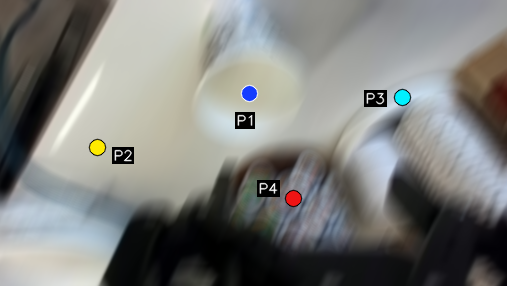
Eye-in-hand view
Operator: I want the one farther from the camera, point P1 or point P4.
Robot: Point P4, it's more distant.
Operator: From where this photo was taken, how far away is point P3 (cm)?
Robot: Around 40.6 cm.
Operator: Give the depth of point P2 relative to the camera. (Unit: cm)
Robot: Point P2 sits about 39.1 cm away.
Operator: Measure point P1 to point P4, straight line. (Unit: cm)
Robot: Looks like 20.0 cm.
